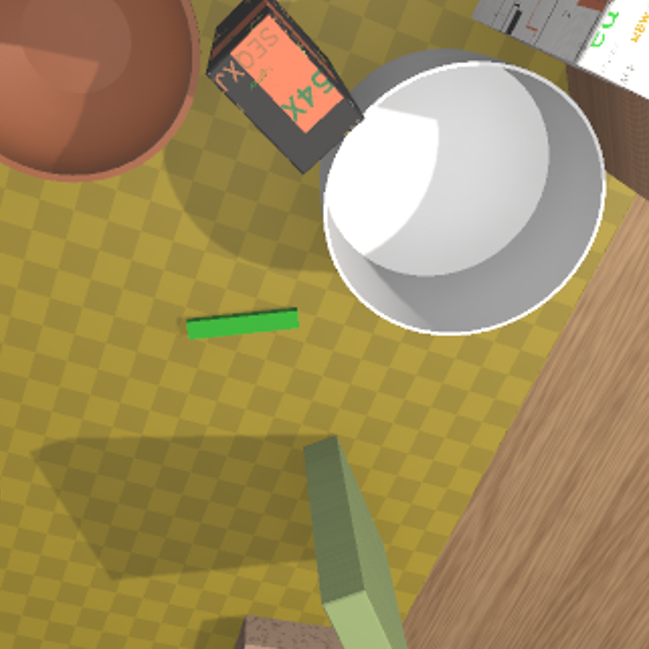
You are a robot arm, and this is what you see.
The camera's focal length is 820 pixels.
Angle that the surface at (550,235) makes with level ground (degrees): 86
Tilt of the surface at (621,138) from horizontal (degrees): 90
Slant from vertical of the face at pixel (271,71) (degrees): 90
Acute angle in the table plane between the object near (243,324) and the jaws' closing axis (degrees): 6
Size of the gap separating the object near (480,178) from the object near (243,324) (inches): 1.8
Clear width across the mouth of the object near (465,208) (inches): 5.1
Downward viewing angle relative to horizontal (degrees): 63
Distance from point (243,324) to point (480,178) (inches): 6.1
